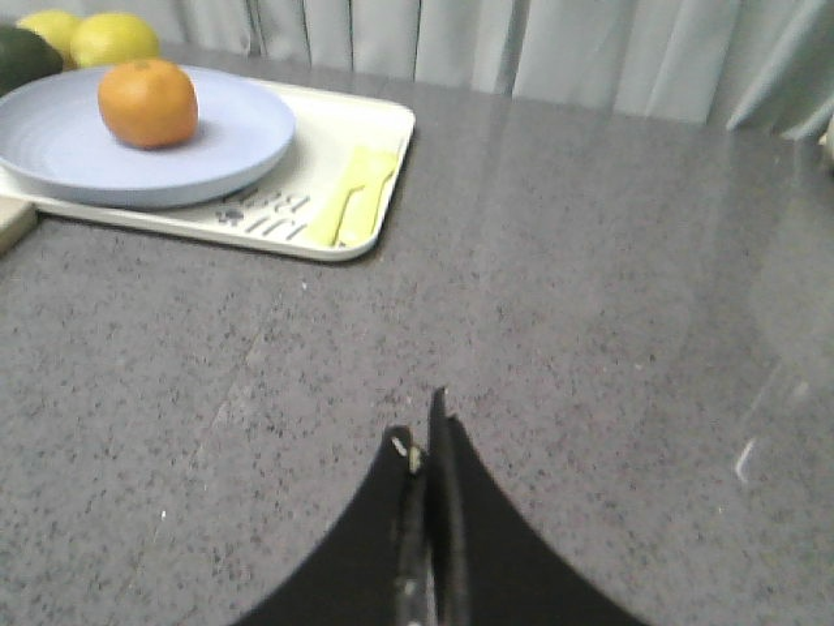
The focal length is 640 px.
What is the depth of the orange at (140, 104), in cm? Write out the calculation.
Physical size ~ 7.0 cm
Edges: (101, 112), (194, 95)
Size in the image = sqrt((194 - 101)**2 + (112 - 95)**2) = 95 px
Distance = focal length * physical size / size in the image = 640 * 7.0 / 95 = 47.2 cm
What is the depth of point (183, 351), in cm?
35.0
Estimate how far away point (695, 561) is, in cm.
28.3
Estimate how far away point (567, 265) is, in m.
0.462
